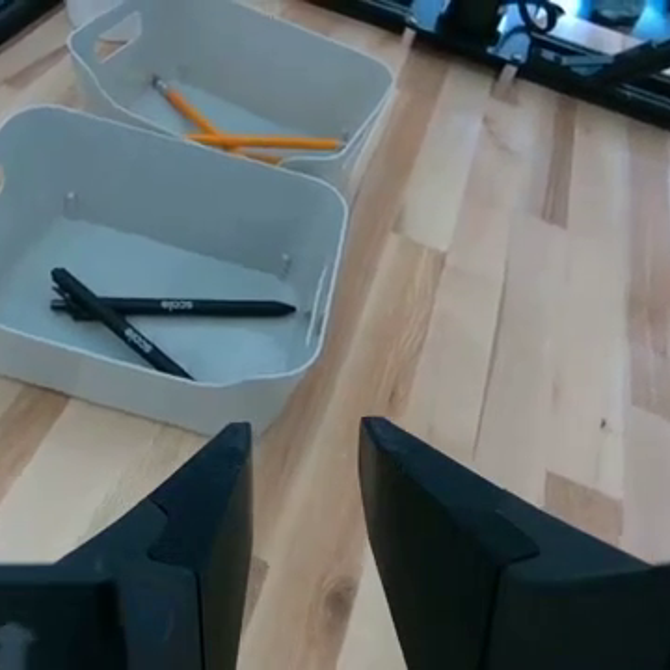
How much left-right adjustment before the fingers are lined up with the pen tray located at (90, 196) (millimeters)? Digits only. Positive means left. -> 111
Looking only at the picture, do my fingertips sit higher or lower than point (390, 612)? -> higher
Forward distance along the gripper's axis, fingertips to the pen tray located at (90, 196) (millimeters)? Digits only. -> 293
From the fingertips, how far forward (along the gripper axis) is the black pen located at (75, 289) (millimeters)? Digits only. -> 236
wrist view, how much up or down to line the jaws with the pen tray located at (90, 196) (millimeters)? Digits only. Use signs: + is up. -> 11
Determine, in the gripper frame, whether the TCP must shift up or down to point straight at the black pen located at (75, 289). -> down
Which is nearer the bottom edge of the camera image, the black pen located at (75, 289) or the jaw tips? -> the jaw tips
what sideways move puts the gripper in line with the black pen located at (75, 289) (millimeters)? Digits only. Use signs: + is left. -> 109
